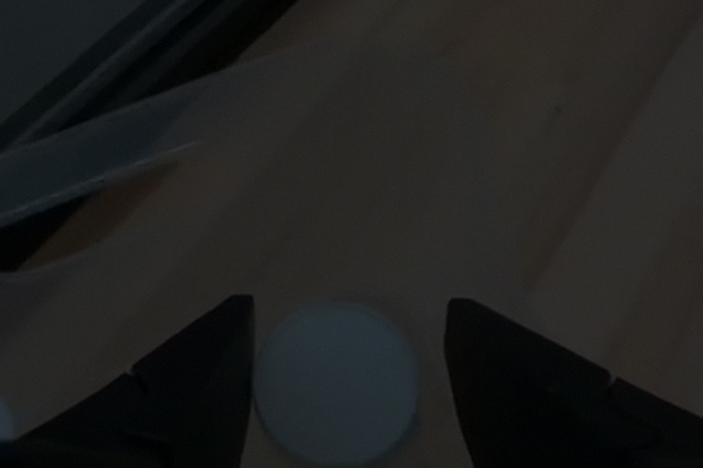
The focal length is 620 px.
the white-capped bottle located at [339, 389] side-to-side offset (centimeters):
left: 0.5
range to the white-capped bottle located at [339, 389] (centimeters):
9.3
